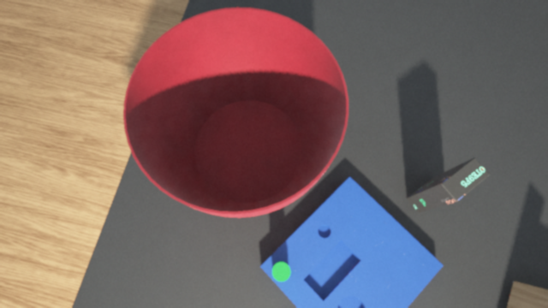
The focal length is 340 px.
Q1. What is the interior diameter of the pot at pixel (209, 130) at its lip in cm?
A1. 21.2

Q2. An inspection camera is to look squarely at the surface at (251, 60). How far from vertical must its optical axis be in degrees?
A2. 79

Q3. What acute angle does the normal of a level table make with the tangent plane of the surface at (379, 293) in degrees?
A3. 90

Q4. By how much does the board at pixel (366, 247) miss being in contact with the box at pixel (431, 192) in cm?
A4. 3.5

